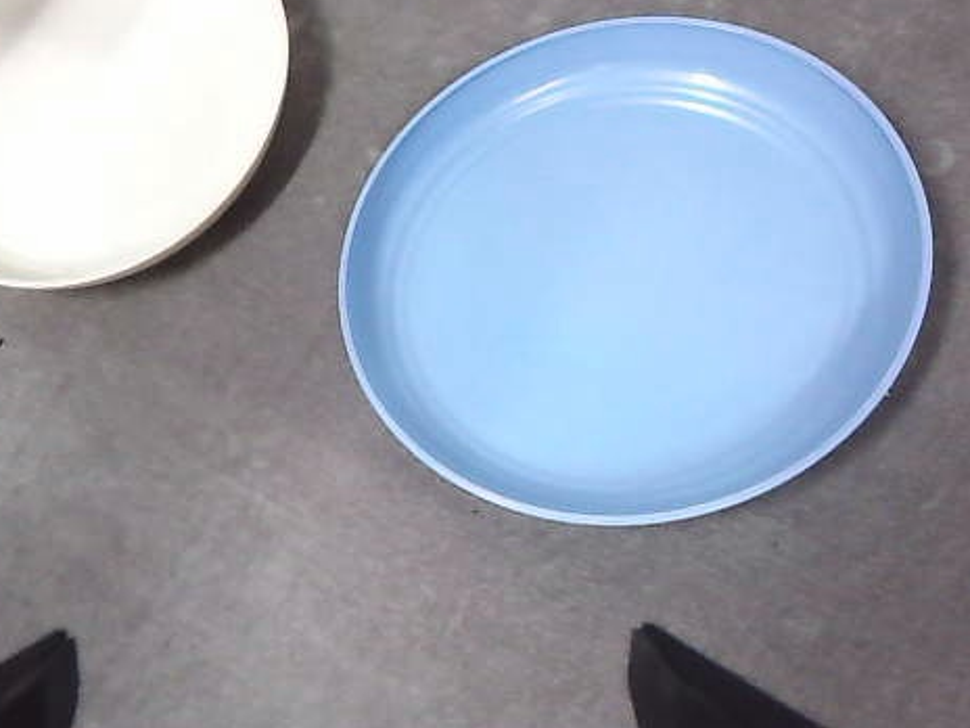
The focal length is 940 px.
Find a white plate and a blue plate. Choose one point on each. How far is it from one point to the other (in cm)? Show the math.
White plate: pixel (86, 114), depth ~ 45.3 cm
Blue plate: pixel (638, 270), depth ~ 35.0 cm
Difference in the image plane ~ 25.1 cm
Depth difference = 45.3 - 35.0 = 10.3 cm
Distance = sqrt(difference in the image plane**2 + depth difference**2) = sqrt(25.1**2 + 10.3**2) = 27.1 cm
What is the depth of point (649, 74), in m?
0.369
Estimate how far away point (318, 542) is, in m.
0.355
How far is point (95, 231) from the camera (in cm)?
42.4
